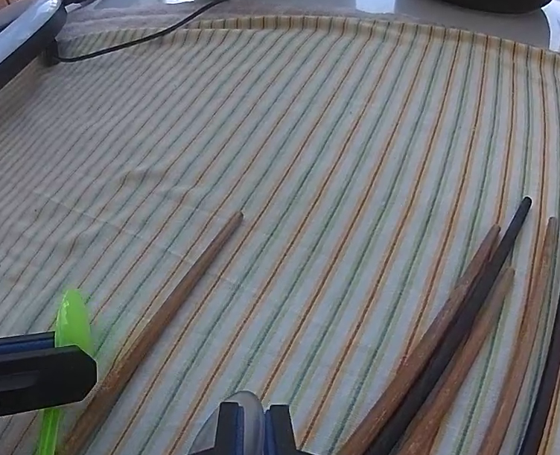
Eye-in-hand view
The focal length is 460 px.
1. depth from camera for the spot at (21, 344)
In centimetres, please. A rough figure will do. Say it as you would aloud.
thirteen centimetres
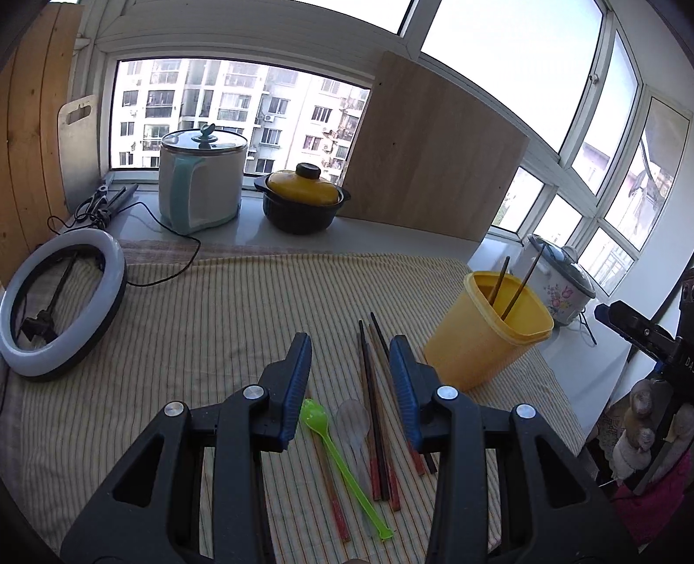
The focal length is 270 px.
2. depth from camera for the spot at (498, 84)
In centimetres, please. A rough figure will do. Say it as you would aloud.
fifty-seven centimetres
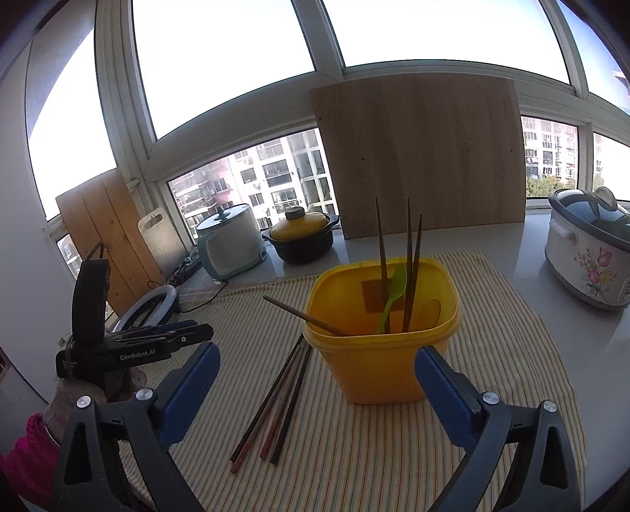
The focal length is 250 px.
3. depth from camera for the spot at (289, 215)
In centimetres, please. A rough figure will do. Say it as you would aloud.
fifty-nine centimetres
